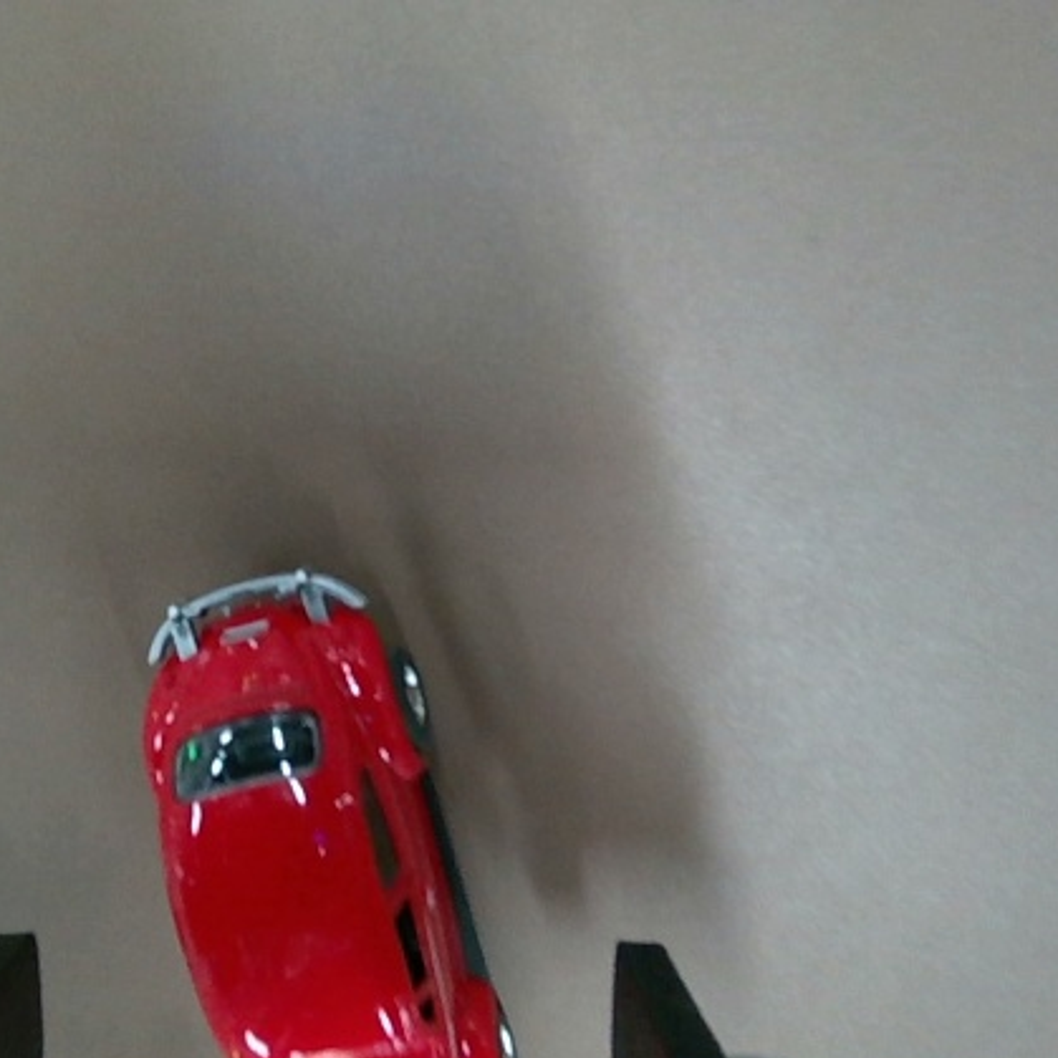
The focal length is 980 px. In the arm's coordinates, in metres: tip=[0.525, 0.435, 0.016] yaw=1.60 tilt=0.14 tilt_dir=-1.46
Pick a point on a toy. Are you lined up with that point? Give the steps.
Toy: at (324, 920)
Where the gripper would land: (335, 965)
Offset right in the image ≈ 0.001 m
Offset up in the image ≈ 0.015 m
Image right, in the arm's axes = (cos(yaw), sin(yaw)) = (cos(1.60), sin(1.60)) = (-0.029, 1.000)
Image up, in the arm's axes = (-sin(yaw), cos(yaw)) = (-1.000, -0.029)
Move = offset right · image right + offset up · image up = 0.001 · (-0.029, 1.000) + 0.015 · (-1.000, -0.029) = (-0.015, 0.001) m
New position = tip + move = (0.525, 0.435) + (-0.015, 0.001) = (0.510, 0.436) m
Distance to move = √((-0.015)² + 0.001²) = 0.015 m
Lined up (within 0.02 m)? 0.015 < 0.02, so yes
